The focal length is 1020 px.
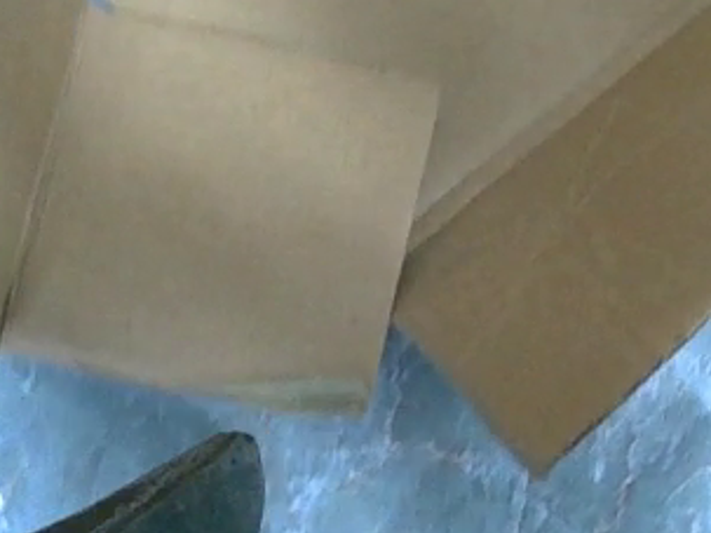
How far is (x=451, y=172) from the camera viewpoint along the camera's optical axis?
0.179 metres

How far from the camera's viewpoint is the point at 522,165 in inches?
6.94

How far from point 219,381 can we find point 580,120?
0.076 m

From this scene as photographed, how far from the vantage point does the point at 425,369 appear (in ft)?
0.581

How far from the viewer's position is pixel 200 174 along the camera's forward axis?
17.9cm

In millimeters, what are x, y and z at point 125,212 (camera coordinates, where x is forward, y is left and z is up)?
(178, 36, 9)

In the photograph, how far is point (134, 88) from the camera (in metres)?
0.180

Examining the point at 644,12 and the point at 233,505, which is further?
the point at 644,12

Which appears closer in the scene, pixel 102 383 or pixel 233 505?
pixel 233 505

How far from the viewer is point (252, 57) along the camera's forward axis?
0.593 ft

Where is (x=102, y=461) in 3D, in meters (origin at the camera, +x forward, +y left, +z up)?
(0.177, 0.040, -0.032)

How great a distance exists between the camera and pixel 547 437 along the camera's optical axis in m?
0.129

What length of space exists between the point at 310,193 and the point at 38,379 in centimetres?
5.4

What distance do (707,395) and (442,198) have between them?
0.195 ft

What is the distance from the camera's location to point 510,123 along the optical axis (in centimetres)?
17.9

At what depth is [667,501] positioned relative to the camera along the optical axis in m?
0.174

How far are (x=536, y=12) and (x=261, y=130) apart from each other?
0.171 feet

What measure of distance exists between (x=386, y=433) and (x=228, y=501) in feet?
0.146

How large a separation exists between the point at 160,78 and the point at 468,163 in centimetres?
5.3

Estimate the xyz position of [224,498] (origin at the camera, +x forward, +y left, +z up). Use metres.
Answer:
(0.135, 0.016, -0.030)
